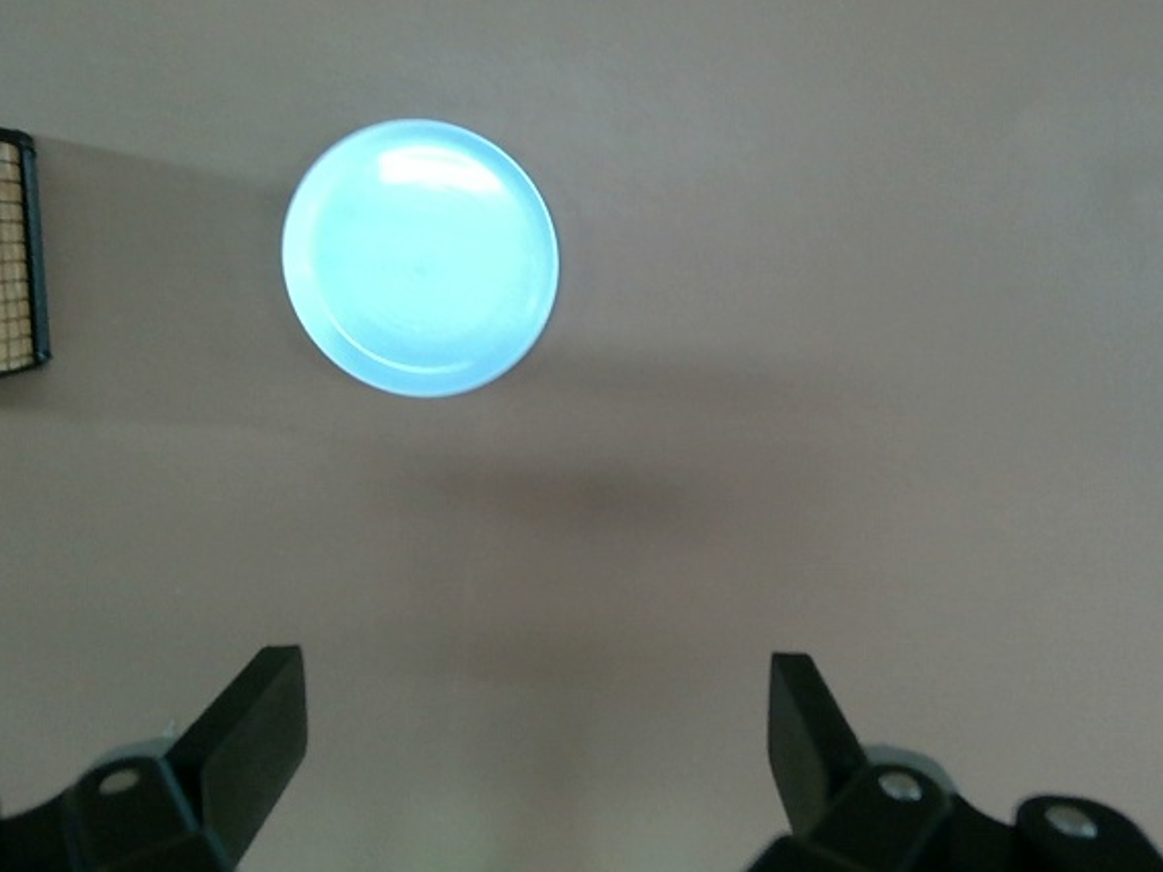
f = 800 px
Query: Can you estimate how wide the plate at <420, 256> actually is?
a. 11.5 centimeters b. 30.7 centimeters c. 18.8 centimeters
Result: c.
